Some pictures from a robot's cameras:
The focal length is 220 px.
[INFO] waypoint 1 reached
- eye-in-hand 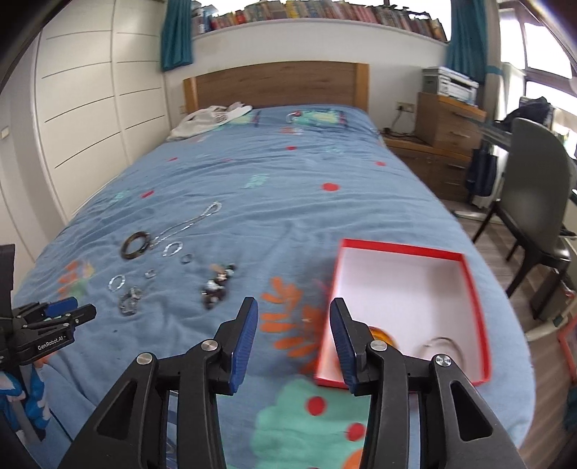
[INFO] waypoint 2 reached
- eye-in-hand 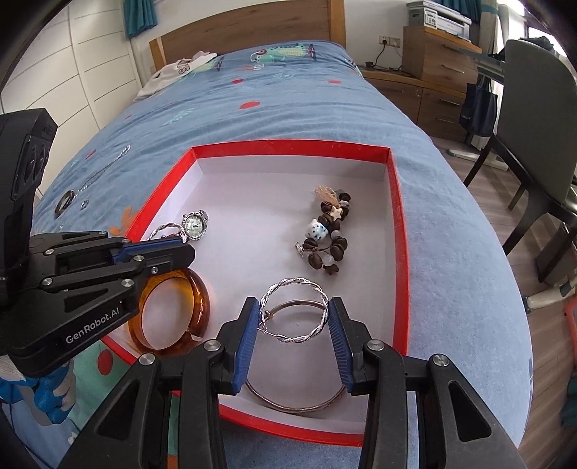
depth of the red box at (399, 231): 12.2 centimetres
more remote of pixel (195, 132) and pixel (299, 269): pixel (195, 132)
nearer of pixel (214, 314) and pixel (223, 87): pixel (214, 314)
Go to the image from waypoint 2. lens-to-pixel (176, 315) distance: 14.1 centimetres
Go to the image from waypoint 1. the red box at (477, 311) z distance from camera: 20.7 centimetres
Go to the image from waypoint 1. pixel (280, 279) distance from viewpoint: 31.5 centimetres
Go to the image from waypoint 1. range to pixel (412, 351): 21.9 centimetres
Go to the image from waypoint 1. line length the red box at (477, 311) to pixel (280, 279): 28.3 centimetres
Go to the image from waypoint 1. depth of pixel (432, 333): 23.1 centimetres
